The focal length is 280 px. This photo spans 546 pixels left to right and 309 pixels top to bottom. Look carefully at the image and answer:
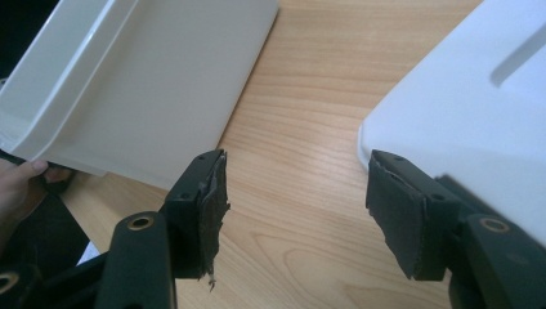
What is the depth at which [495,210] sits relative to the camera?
4.22 inches

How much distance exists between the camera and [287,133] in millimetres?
219

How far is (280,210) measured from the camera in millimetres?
197

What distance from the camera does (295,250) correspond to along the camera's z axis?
0.588 ft

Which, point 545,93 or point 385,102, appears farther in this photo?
point 385,102

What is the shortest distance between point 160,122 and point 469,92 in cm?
18.8

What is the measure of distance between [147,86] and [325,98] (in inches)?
4.97

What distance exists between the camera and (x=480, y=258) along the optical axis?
5.6 centimetres

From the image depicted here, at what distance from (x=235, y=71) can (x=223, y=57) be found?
18 millimetres

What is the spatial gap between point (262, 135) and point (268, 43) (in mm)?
105

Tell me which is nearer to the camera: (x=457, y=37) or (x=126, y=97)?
(x=457, y=37)

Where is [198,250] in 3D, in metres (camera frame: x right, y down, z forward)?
(-0.019, 0.025, 0.072)

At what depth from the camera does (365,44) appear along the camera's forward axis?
21.2 cm

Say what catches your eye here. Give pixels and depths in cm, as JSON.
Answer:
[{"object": "bin", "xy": [147, 77], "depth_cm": 18.6}, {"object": "lid", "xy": [478, 116], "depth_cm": 12.4}]

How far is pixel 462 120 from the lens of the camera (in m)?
0.127

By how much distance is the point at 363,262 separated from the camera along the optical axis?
15.5 centimetres

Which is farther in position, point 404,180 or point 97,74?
point 97,74

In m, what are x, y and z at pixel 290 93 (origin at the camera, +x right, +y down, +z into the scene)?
(0.015, -0.051, 0.234)
